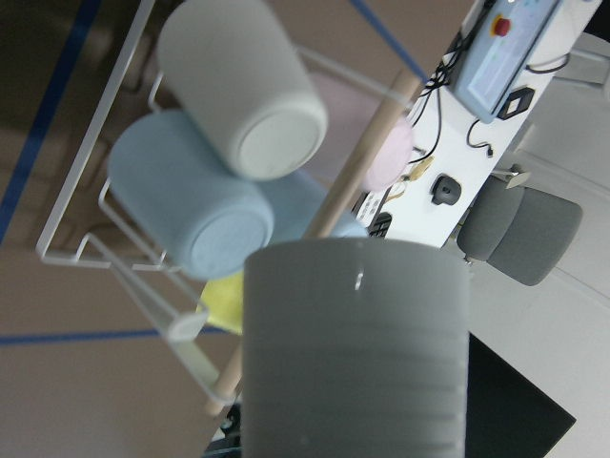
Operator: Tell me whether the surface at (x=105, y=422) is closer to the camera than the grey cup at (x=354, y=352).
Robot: no
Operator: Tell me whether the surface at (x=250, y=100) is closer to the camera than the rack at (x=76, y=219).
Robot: yes
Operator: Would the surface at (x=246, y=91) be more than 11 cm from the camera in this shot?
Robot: yes
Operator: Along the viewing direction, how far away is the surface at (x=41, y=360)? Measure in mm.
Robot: Roughly 395 mm from the viewpoint.
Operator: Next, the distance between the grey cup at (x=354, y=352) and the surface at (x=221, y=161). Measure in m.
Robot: Straight line: 0.152 m.
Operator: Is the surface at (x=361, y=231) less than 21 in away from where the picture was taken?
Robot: yes
